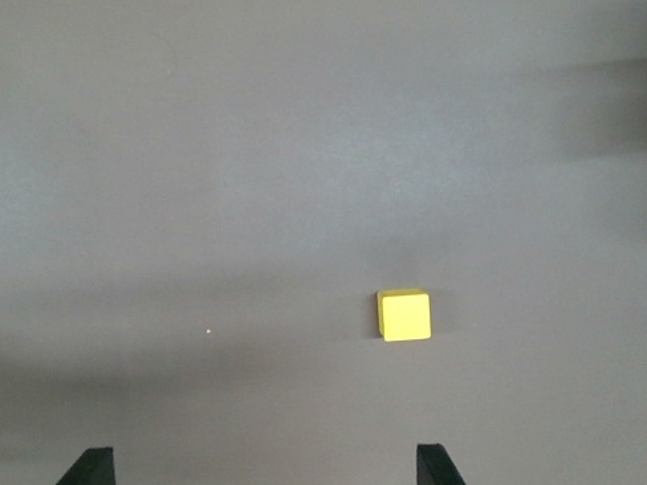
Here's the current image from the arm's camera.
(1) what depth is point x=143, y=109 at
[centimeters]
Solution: 57.6 cm
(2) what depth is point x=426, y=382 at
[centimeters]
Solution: 60.1 cm
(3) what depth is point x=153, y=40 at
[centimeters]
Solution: 57.1 cm
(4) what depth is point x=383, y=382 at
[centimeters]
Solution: 60.0 cm
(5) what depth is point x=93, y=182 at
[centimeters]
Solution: 58.0 cm
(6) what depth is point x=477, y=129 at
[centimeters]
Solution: 58.3 cm
